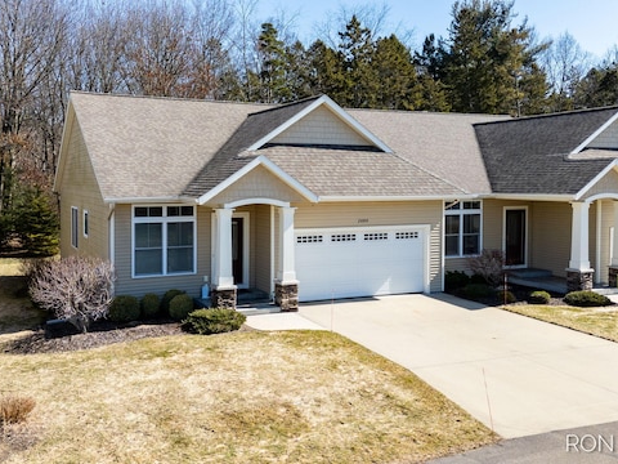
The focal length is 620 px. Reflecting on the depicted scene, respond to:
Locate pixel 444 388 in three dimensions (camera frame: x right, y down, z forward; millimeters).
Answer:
(2285, 2635, 10491)

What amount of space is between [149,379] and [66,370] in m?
1.80

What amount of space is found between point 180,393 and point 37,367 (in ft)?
11.0

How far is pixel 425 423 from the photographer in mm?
9042

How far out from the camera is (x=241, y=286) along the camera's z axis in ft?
57.8

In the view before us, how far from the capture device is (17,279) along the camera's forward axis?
2342 centimetres

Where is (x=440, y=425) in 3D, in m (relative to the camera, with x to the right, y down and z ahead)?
(1.90, 2.79, 8.95)

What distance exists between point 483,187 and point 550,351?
925 centimetres

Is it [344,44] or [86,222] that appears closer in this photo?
[86,222]

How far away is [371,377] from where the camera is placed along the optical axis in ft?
35.8

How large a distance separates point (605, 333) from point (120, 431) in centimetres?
1111

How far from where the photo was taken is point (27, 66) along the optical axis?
1383 inches

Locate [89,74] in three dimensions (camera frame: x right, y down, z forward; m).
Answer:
(-14.01, -10.06, 39.02)

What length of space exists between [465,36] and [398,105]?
26.3 ft

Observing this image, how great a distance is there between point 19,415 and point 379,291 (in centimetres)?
1146

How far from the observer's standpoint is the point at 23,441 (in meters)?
8.06

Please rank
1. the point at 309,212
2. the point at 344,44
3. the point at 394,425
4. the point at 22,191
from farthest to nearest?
the point at 344,44 > the point at 22,191 > the point at 309,212 > the point at 394,425

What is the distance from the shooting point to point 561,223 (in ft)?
69.5

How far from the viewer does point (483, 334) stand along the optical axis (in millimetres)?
14234

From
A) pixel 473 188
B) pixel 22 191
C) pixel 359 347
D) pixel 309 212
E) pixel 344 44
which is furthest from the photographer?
pixel 344 44

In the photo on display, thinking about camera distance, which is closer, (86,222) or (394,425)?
(394,425)

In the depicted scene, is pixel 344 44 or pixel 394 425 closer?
pixel 394 425

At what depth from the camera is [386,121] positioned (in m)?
23.8
